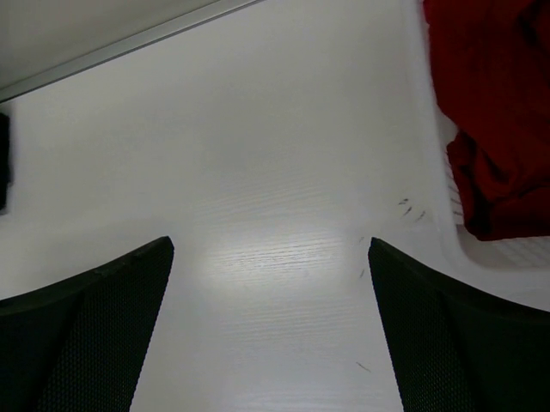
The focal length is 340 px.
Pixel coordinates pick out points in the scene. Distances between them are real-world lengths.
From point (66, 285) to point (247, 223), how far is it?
315mm

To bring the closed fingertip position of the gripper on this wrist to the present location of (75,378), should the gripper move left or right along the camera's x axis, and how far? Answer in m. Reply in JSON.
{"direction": "left", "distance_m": 0.045}

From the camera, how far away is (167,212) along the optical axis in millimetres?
445

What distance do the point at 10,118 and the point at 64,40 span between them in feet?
0.55

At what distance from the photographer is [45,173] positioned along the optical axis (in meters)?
0.52

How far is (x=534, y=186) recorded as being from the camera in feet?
0.87

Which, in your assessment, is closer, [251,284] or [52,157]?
[251,284]

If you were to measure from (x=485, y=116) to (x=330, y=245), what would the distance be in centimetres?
19.2

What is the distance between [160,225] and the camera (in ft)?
1.47

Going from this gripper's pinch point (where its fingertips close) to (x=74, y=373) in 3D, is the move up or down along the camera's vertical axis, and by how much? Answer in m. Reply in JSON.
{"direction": "down", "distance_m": 0.023}

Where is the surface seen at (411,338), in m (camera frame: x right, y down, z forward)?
(0.039, 0.041, 0.102)

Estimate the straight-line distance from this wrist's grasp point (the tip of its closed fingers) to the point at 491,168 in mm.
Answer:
220

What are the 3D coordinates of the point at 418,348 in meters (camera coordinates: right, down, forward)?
(0.039, 0.042, 0.096)

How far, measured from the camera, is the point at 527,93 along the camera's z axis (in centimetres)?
26.8

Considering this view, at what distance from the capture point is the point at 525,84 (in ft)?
0.87

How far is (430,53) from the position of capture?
280mm

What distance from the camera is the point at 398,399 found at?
1.109 ft

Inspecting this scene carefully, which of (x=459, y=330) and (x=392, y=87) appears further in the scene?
(x=392, y=87)

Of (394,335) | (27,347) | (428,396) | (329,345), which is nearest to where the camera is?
(27,347)

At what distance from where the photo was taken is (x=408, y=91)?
0.36m

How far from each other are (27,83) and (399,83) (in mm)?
592

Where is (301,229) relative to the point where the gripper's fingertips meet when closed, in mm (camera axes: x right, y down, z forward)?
(27, 11, 237)

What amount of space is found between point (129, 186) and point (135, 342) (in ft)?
1.30

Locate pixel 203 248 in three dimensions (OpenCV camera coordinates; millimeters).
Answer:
(-100, 56, 423)

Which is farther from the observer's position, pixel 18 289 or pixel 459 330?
pixel 18 289

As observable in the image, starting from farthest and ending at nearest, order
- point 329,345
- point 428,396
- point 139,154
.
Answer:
point 139,154
point 329,345
point 428,396

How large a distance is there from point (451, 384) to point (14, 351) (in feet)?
0.30
